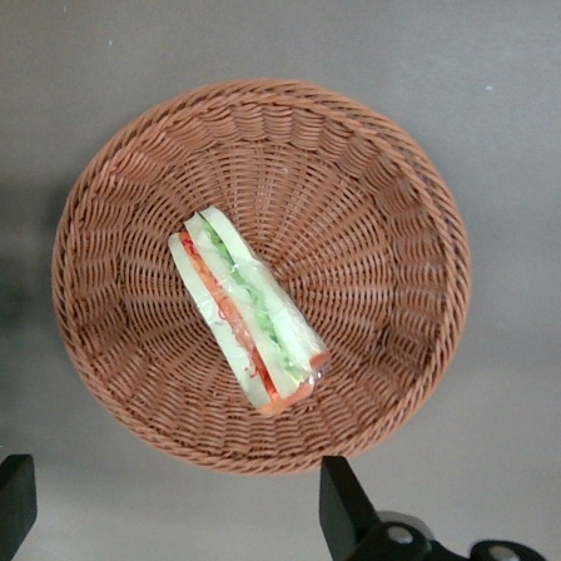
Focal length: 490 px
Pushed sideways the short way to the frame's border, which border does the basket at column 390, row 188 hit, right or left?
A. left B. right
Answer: B
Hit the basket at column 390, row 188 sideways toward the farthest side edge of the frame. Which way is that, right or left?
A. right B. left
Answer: B
